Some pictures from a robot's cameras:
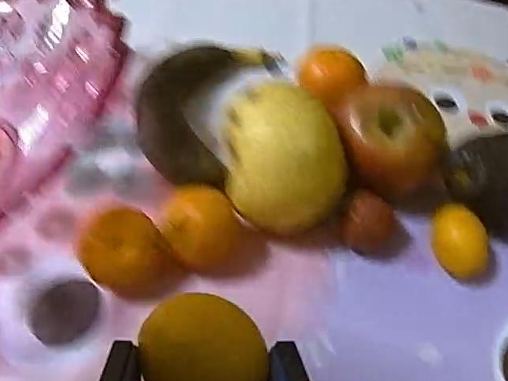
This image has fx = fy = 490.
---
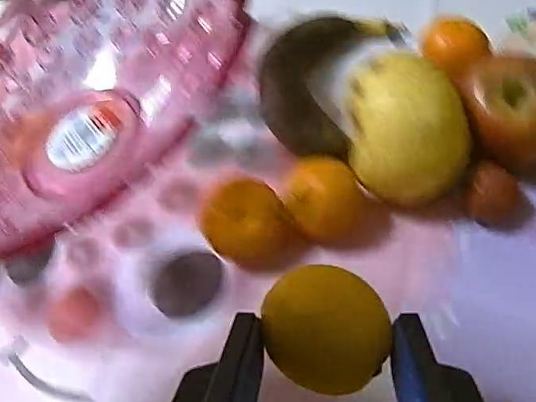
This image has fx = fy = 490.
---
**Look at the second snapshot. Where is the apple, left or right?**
Right.

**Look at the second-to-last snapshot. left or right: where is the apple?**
Right.

